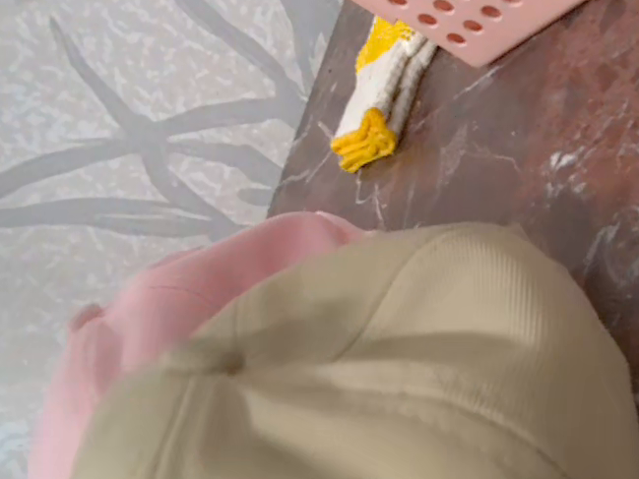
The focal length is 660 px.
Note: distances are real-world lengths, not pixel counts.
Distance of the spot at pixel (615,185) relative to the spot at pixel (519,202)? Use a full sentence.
Going straight from the spot at pixel (519,202) to the spot at pixel (615,185) covers 6 cm.
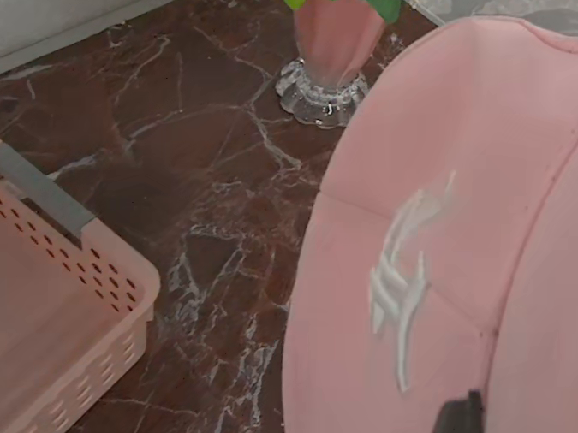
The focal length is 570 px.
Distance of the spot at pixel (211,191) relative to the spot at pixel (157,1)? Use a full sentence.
Going straight from the spot at pixel (157,1) to the spot at pixel (211,191) covers 23 cm.
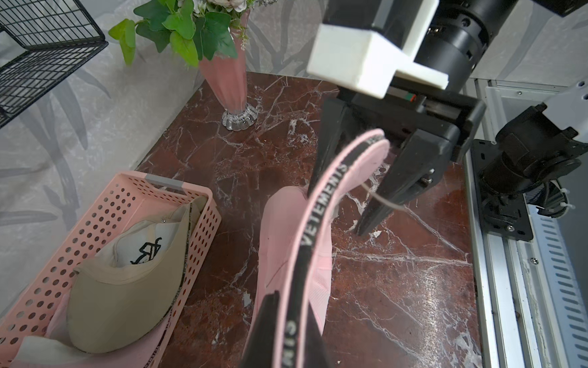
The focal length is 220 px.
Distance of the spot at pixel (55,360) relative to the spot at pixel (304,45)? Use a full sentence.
Going straight from the spot at pixel (304,45) to the spot at pixel (55,360) covers 77 cm.
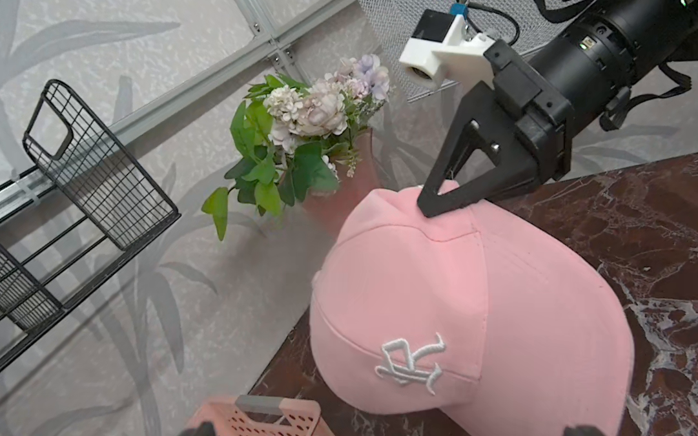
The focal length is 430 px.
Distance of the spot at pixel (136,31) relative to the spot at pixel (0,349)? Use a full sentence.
Going straight from the spot at pixel (0,349) to the spot at pixel (136,31) covers 44 cm.
